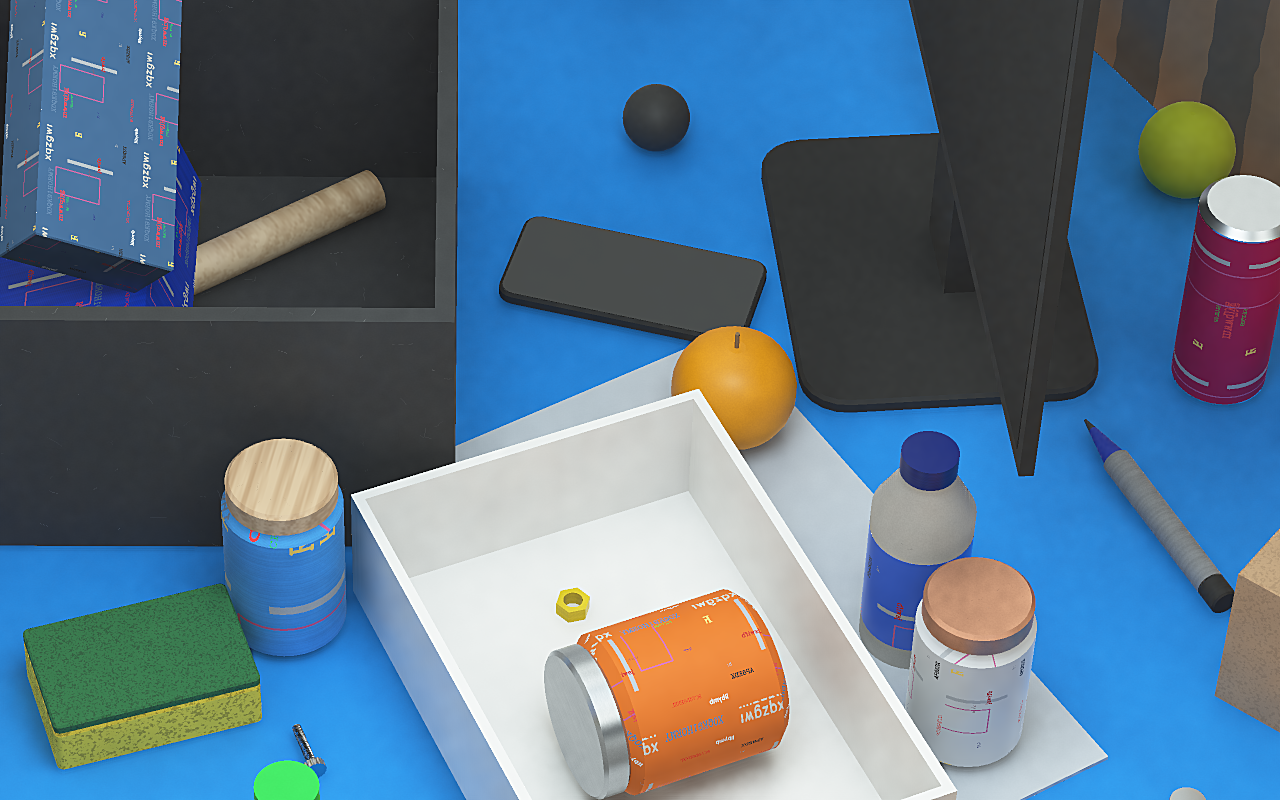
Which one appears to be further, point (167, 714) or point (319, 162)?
point (319, 162)

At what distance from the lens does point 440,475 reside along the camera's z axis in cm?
223.7

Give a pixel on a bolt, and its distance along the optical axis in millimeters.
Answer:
(308, 753), 2193 millimeters

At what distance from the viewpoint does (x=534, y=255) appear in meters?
2.45

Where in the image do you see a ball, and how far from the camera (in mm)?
(1186,149), 2478 mm

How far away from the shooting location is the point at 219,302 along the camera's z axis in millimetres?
2425

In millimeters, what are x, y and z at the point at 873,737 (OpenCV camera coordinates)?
(119, 171, 2172)

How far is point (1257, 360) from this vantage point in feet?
7.80

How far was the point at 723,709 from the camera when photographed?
2.14 metres

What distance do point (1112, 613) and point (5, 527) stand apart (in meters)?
0.59

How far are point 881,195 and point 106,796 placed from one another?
2.010 ft

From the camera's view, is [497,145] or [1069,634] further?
[497,145]

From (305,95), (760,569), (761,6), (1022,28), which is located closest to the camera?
(1022,28)

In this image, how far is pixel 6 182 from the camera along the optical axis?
226.9 centimetres

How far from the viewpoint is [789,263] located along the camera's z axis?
2.46m

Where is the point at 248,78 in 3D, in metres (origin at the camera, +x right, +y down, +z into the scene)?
(-0.224, -0.184, 2.445)

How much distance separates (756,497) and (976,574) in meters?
0.14

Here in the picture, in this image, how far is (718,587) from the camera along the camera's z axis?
2.29 meters

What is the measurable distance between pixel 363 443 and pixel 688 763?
0.827ft
